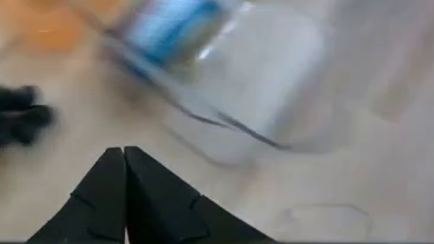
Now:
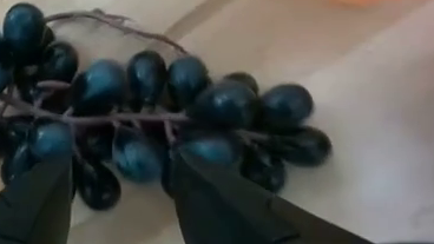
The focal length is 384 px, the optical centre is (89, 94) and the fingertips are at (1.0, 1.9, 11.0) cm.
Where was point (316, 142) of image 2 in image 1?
[43, 110]
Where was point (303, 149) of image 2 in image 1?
[36, 114]
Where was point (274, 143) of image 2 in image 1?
[22, 116]
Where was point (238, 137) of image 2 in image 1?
[1, 113]
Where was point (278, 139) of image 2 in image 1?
[23, 113]
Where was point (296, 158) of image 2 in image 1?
[34, 121]
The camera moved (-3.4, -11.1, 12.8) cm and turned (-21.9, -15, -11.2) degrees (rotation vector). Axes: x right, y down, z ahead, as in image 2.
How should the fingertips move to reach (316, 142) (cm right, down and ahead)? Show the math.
In image 1: (43, 110)
Lens distortion: small
Corrected for the turn = (43, 110) rotated by (21.9, 15, 11.2) degrees = (158, -42)
Shift in y = -42 - 142 = -184 px
Pixels from centre = -42 - 94 = -136 px
Depth = (focal length * move down - pixels from centre * move ahead) / shift = (384 * (-11.1) - (-136) * 12.8) / (-184) = (-4262.4 - (-1740.8)) / (-184) = -2521.6 / (-184) = 13.7 cm
Right of the camera = (x - centre x) * depth / focal length = (316 - 89) * 13.7 / 384 = 8.1 cm
Down from the camera = (y - centre y) * depth / focal length = (142 - 94) * 13.7 / 384 = 1.7 cm
Offset = (right, down, depth) - fingertips = (8.1, 1.7, 13.7) - (1.0, 1.9, 11.0) = (7.1, -0.2, 2.7) cm
Would closing now pinch that exact spot? no
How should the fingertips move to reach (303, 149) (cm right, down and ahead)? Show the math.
In image 1: (36, 114)
Lens distortion: small
Corrected for the turn = (36, 114) rotated by (21.9, 15, 11.2) degrees = (150, -39)
Shift in y = -39 - 149 = -188 px
Pixels from centre = -39 - 94 = -133 px
Depth = (focal length * move down - pixels from centre * move ahead) / shift = (384 * (-11.1) - (-133) * 12.8) / (-188) = (-4262.4 - (-1702.4)) / (-188) = -2560 / (-188) = 13.6 cm
Right of the camera = (x - centre x) * depth / focal length = (303 - 89) * 13.6 / 384 = 7.6 cm
Down from the camera = (y - centre y) * depth / focal length = (149 - 94) * 13.6 / 384 = 1.9 cm
Offset = (right, down, depth) - fingertips = (7.6, 1.9, 13.6) - (1.0, 1.9, 11.0) = (6.6, 0.0, 2.6) cm
Would closing now pinch that exact spot? no
